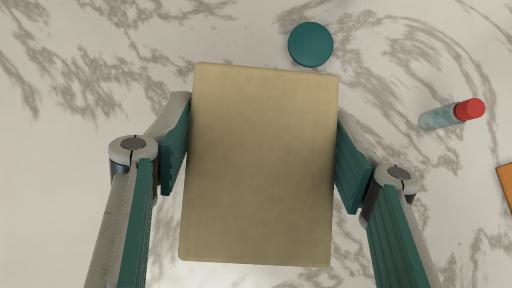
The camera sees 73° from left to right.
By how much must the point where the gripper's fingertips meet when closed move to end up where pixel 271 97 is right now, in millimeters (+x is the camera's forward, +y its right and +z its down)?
(-10, 5, -18)

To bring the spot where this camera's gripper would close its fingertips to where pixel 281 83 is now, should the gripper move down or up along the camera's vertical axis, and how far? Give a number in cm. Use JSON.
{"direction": "up", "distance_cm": 2.5}

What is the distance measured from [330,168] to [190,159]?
0.065m

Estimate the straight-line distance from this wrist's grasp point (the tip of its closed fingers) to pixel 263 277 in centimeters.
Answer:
29.6

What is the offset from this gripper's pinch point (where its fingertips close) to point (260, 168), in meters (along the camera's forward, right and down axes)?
(-0.014, -0.001, 0.015)

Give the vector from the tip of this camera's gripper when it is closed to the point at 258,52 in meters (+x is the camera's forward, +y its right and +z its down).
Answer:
(0.274, 0.001, -0.114)

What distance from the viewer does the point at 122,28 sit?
43.2 cm

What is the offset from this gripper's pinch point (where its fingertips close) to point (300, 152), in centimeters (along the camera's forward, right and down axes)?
(-1.1, 1.8, 0.8)

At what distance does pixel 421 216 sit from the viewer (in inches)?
17.54

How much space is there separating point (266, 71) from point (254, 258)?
8.6 centimetres

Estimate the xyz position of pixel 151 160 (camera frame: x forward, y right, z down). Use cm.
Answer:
(12.2, -3.7, 0.6)

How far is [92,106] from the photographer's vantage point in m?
0.419

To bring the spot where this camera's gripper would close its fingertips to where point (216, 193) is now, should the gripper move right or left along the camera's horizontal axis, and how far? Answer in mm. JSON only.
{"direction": "left", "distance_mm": 21}

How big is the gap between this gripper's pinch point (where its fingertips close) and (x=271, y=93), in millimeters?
23

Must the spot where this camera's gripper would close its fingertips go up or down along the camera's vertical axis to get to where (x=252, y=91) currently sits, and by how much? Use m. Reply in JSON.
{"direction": "up", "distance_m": 0.021}

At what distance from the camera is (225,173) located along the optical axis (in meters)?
0.157

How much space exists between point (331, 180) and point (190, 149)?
0.219ft

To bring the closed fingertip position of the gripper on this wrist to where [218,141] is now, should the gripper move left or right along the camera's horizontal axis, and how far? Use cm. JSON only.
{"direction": "left", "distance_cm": 2.0}

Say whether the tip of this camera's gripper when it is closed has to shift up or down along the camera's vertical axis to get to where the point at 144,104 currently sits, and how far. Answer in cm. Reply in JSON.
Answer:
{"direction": "up", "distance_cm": 4.5}

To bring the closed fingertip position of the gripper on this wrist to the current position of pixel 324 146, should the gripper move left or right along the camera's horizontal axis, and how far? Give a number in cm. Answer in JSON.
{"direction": "right", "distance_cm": 2.9}
